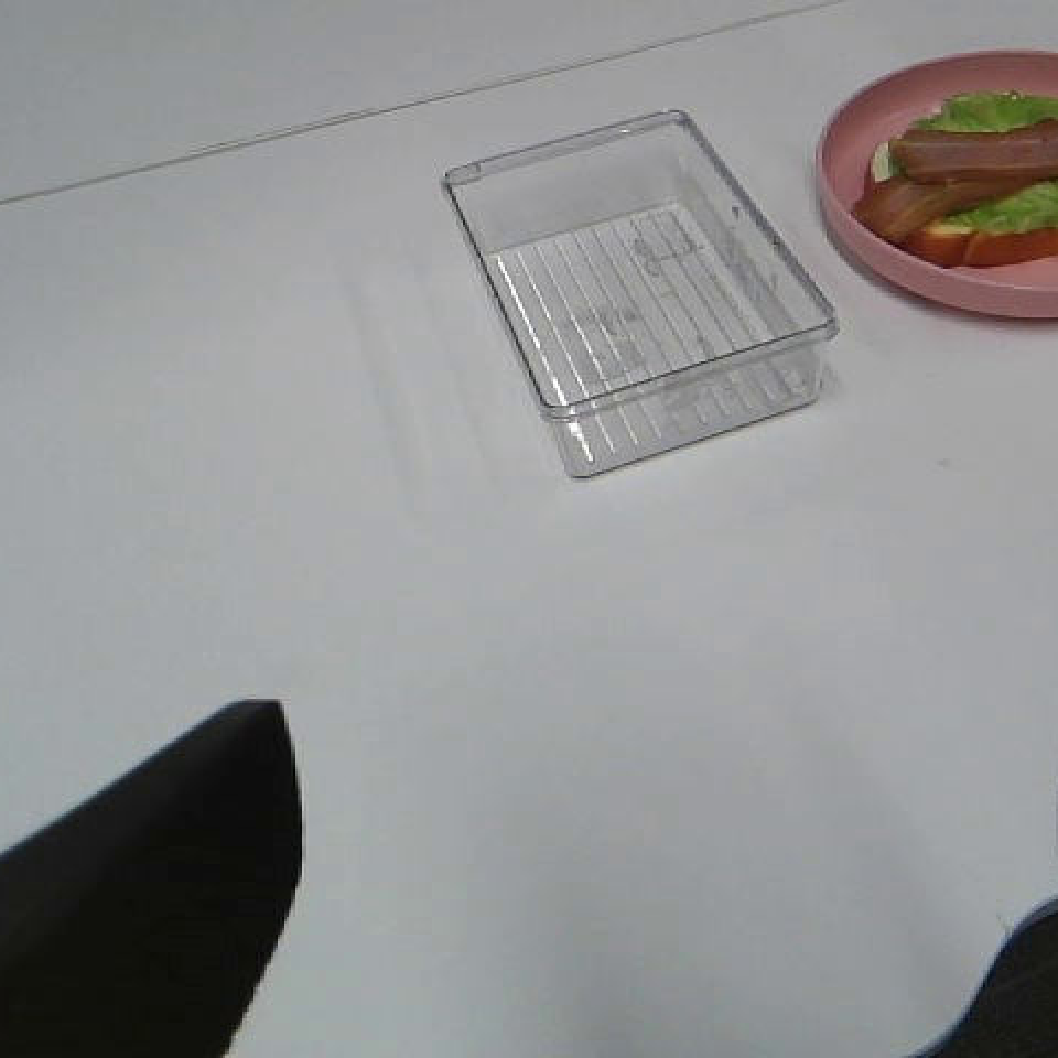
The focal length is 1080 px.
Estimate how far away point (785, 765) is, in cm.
38.4
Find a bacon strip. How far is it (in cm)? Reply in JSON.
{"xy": [1048, 148], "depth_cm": 55.1}
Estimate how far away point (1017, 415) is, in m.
0.488
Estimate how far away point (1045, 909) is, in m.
0.350
